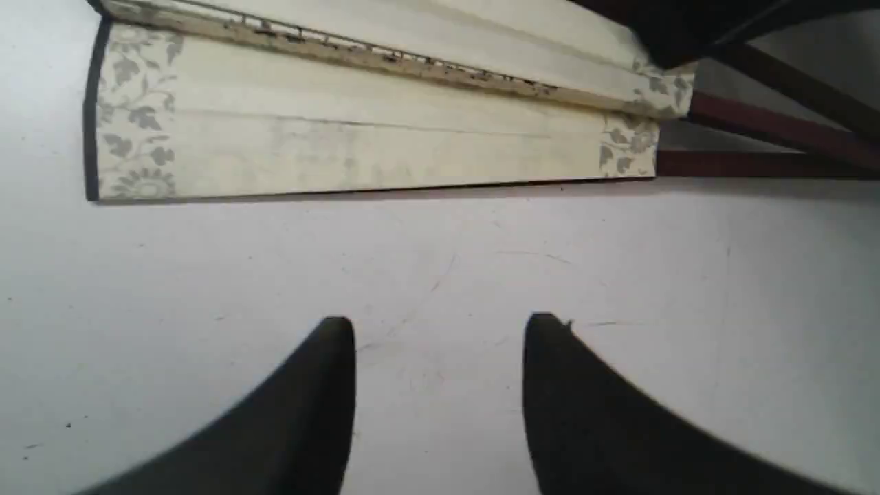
### For this frame, decide whether the end effector is aligned with the leaf at pixel (370,152) to within 1 centimetre.
No.

### How far should I advance the hand so its fingertips are level with the leaf at pixel (370,152)? Answer in a sentence.
Depth-wise, along the approach, the leaf at pixel (370,152) lies in front of the fingers by 11.0 centimetres.

